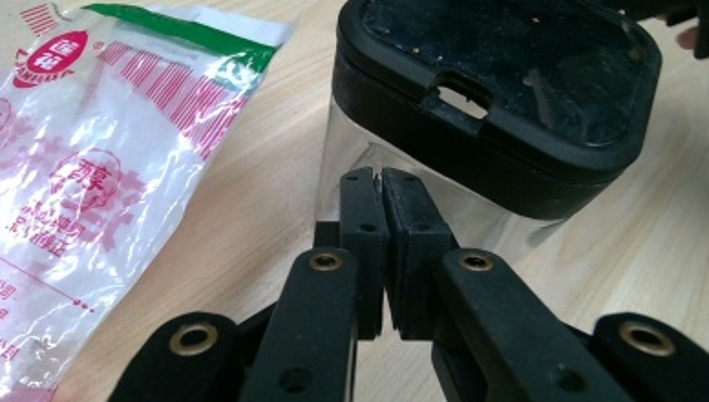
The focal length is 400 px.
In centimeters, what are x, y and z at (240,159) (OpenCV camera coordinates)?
(-5.0, -1.8, 17.1)

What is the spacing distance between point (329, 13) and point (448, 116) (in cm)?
18.4

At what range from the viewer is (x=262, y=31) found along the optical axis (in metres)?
0.139

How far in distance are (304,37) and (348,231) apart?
7.17 inches

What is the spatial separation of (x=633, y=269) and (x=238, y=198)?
0.173m

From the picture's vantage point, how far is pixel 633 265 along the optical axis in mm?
176

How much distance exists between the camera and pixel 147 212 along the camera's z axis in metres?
0.113

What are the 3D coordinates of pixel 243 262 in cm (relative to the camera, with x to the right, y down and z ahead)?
(-4.1, 2.3, 14.5)

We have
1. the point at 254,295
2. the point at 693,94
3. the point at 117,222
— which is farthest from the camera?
the point at 693,94

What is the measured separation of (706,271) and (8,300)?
262mm

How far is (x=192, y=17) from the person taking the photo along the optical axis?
0.145 metres

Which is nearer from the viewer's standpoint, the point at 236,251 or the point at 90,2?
the point at 236,251

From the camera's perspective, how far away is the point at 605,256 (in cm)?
17.6

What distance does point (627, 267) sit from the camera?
0.573ft

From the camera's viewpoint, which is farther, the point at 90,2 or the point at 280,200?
the point at 90,2

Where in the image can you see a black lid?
[501, 84]

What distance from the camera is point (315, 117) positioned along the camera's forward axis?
19.3 cm

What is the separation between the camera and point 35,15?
0.139 meters
